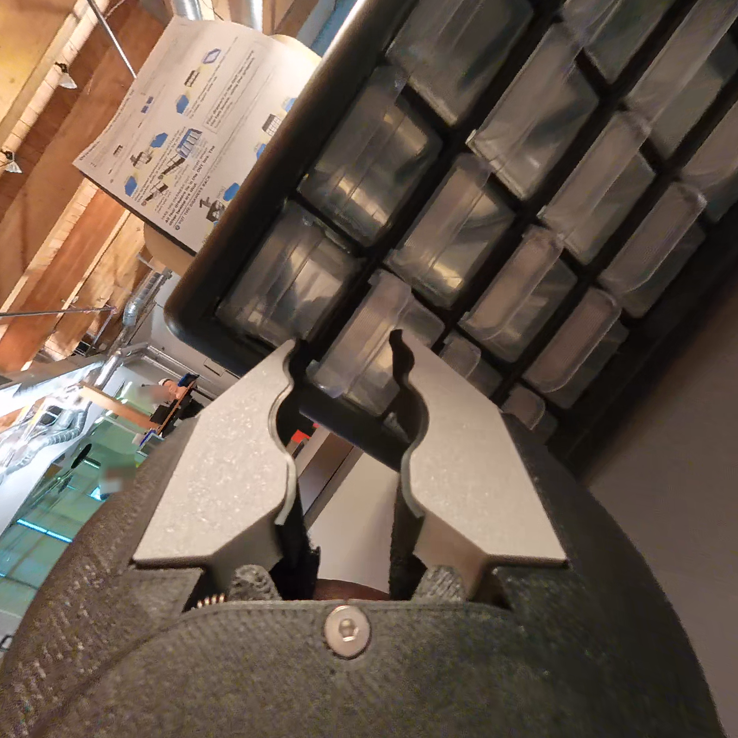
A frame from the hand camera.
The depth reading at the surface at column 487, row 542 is 2.6 in.
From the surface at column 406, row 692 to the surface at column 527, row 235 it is 7.0 in.
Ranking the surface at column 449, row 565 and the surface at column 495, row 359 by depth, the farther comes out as the surface at column 495, row 359.
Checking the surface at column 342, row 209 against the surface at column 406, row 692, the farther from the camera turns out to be the surface at column 342, row 209.
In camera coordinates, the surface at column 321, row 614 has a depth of 2.0 in.
